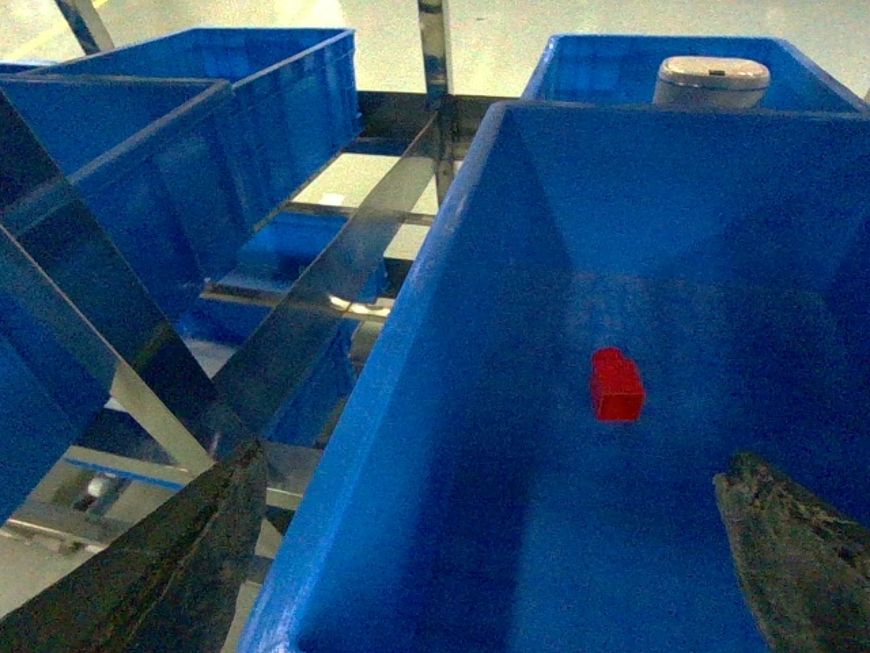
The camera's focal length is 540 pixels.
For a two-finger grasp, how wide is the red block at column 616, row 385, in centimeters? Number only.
4.0
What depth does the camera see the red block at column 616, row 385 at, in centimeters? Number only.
41.2
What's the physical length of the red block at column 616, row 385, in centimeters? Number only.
5.9
